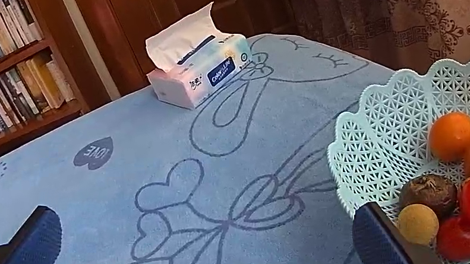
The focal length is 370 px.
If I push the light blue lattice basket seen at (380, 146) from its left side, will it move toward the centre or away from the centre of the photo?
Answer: away from the centre
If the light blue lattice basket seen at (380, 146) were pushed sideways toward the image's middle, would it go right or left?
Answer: left
